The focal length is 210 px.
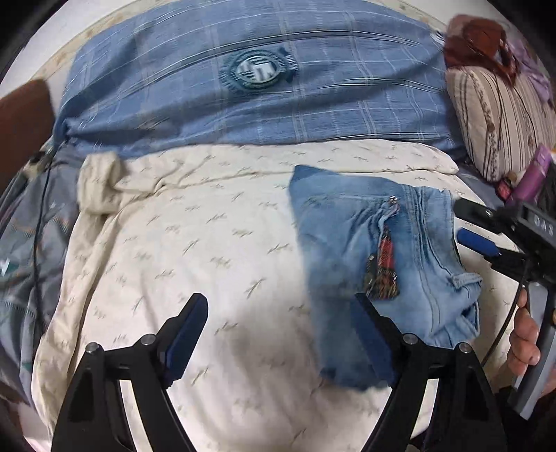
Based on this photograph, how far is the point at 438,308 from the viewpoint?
131 mm

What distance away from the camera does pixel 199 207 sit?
30.5 centimetres

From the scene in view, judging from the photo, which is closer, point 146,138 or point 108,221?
point 108,221

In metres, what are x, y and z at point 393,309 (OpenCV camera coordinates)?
(0.088, 0.053, 0.138)

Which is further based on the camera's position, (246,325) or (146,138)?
(146,138)

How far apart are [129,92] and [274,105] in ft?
1.109

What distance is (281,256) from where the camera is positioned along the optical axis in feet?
0.781

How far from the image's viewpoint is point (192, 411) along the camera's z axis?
13.4 centimetres

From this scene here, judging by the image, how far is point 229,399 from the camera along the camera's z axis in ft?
0.479

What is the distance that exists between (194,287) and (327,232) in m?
0.150

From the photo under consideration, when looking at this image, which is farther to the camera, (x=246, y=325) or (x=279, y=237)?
(x=279, y=237)

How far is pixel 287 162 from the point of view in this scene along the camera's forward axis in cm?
35.7

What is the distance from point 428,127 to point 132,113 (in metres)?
0.693

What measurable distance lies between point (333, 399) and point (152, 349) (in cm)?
16.1

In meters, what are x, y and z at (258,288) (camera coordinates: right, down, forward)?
(-0.019, 0.050, 0.214)

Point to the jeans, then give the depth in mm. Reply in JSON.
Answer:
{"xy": [379, 250], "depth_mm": 169}

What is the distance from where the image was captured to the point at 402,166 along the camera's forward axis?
1.127ft

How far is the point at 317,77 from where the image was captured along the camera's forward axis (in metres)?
0.348
